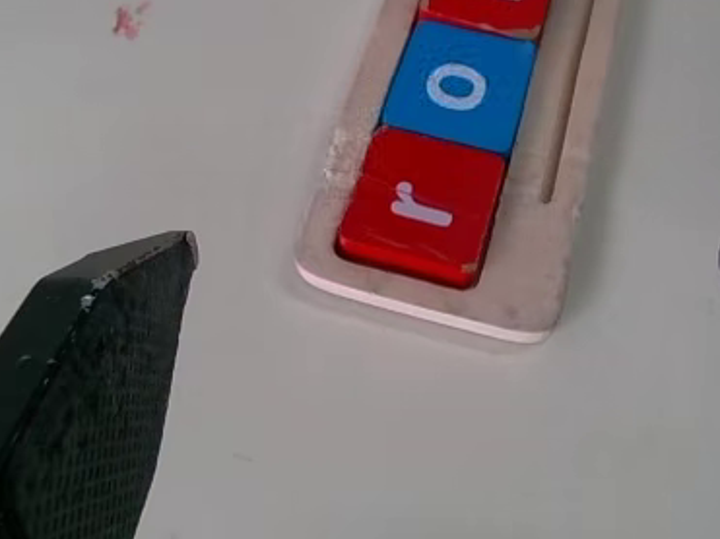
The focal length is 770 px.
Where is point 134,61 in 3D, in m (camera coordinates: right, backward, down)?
(-0.056, -0.189, -0.052)

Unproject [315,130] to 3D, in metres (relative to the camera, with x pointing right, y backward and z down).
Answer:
(-0.010, -0.180, -0.033)

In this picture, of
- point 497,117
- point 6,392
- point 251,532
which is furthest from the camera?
point 497,117

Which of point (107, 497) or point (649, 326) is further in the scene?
point (649, 326)

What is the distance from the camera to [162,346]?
0.297 ft

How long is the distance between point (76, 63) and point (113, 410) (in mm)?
137

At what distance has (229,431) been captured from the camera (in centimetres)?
15.3

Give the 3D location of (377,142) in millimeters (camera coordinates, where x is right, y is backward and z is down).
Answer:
(4, -168, -28)

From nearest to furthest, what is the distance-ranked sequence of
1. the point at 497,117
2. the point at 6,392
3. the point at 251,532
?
1. the point at 6,392
2. the point at 251,532
3. the point at 497,117

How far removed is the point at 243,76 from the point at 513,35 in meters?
0.066

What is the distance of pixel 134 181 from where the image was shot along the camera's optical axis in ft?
0.575

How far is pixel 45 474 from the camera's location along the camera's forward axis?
0.065m

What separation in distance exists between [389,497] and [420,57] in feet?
0.319

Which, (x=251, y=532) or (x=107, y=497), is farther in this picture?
(x=251, y=532)

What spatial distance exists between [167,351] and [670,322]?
0.112 meters

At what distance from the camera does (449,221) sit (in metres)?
0.160

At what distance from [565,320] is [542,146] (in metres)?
0.041

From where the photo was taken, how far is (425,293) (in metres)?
0.159

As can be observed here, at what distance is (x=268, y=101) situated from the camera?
184 millimetres

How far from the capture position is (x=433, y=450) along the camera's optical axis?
0.503 ft

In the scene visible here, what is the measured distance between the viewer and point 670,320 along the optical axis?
16.2 centimetres

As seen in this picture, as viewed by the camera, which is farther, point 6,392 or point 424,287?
point 424,287

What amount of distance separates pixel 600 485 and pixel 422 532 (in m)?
0.036
